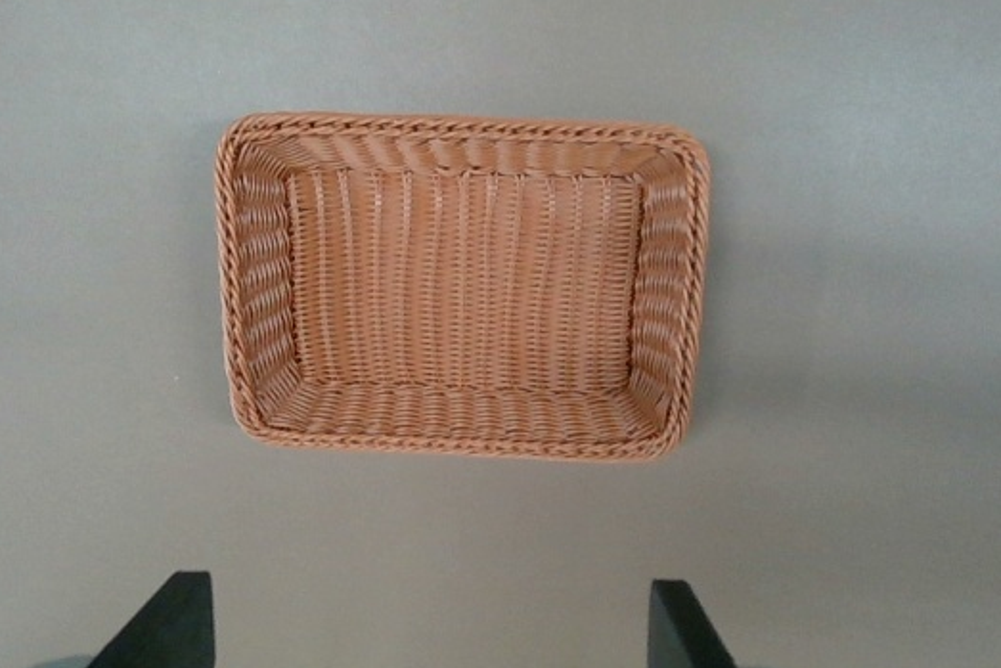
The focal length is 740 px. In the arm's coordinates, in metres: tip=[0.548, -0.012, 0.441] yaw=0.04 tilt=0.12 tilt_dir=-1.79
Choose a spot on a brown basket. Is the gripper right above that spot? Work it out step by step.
Brown basket: at (448, 284)
Spot straight below the gripper: (482, 303)
Offset right in the image ≈ -0.026 m
Offset up in the image ≈ 0.016 m
Image right, in the arm's axes = (cos(yaw), sin(yaw)) = (cos(0.04), sin(0.04)) = (0.999, 0.040)
Image up, in the arm's axes = (-sin(yaw), cos(yaw)) = (-0.040, 0.999)
Move = offset right * image right + offset up * image up = -0.026 * (0.999, 0.040) + 0.016 * (-0.040, 0.999) = (-0.027, 0.015) m
Target = tip + move = (0.548, -0.012) + (-0.027, 0.015) = (0.521, 0.003) m
Distance to move = sqrt((-0.027)^2 + 0.015^2) = 0.031 m
Lined up (within 0.02 m)? 0.031 >= 0.02, so no
